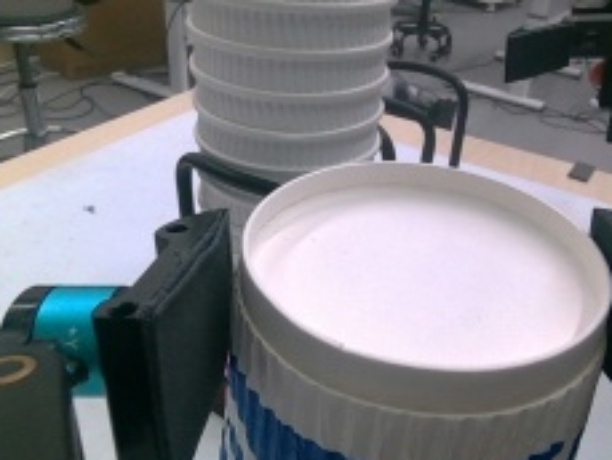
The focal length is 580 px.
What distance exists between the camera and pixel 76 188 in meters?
0.468

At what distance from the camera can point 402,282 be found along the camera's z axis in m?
0.088

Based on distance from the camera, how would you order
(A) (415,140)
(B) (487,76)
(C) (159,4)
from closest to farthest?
(A) (415,140) → (C) (159,4) → (B) (487,76)

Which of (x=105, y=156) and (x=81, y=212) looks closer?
(x=81, y=212)

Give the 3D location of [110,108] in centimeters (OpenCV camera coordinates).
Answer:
(-72.4, -45.6, 225.8)

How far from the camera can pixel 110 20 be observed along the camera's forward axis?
2.513 metres

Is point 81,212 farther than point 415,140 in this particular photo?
No

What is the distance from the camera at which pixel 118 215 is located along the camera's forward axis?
0.438 m

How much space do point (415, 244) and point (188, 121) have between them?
533 mm

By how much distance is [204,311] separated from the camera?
0.288ft

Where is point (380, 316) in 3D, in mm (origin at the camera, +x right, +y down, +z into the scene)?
(11, 12, 81)

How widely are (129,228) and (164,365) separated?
14.40 inches

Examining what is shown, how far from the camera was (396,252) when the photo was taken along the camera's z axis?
94 millimetres

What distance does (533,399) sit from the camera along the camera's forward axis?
0.074 metres

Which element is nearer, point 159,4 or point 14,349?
point 14,349

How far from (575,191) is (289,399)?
1.747 ft

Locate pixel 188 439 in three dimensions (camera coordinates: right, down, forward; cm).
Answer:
(-1.6, 3.0, 8.3)

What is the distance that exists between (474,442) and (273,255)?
3.9cm

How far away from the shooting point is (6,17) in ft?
4.418

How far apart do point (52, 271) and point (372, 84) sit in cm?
25.5

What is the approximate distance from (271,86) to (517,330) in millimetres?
146

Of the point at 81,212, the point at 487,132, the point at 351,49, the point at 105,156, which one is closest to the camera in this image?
the point at 351,49

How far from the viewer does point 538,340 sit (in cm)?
7.9
